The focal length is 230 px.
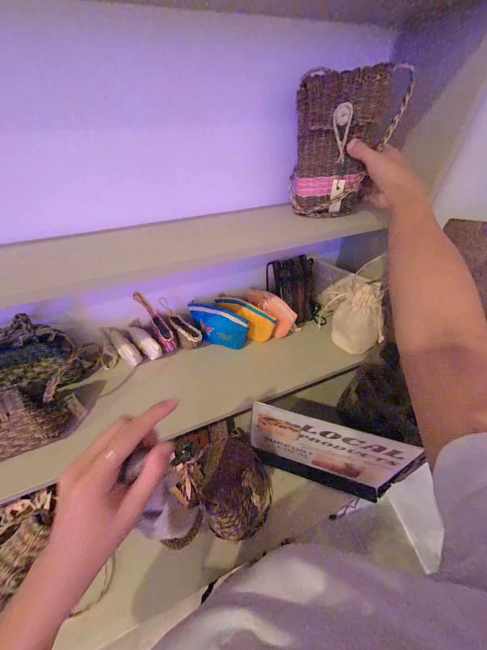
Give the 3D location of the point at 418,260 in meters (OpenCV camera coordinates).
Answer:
(0.230, -0.085, 0.296)

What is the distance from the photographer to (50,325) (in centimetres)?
45.1

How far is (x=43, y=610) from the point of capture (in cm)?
16.3

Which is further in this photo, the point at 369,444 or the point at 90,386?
the point at 90,386

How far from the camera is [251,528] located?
18.51 inches

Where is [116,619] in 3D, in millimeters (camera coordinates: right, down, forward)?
(-225, 520, 399)

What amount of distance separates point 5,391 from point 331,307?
72.0cm

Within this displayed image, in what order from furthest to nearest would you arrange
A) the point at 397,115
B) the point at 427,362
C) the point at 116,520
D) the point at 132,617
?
1. the point at 132,617
2. the point at 397,115
3. the point at 427,362
4. the point at 116,520

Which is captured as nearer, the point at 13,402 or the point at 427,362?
the point at 427,362

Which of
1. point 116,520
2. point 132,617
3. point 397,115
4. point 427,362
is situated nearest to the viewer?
point 116,520

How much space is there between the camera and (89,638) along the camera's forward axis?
377 mm

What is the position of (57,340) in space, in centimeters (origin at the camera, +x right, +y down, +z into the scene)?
(-38.4, 3.2, 46.7)

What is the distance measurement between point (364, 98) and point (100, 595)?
3.037 feet

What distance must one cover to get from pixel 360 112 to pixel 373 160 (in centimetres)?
6.7

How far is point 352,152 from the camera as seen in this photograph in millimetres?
362

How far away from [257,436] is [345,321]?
13.58 inches

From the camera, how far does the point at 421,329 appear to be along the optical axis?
0.256 metres

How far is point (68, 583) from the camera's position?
6.51 inches

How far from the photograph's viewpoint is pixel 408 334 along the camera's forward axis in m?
0.265

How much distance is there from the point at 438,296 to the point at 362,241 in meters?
0.379

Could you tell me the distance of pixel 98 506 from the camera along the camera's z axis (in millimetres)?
168

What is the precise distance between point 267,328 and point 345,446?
29.1 cm

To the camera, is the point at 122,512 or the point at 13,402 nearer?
the point at 122,512
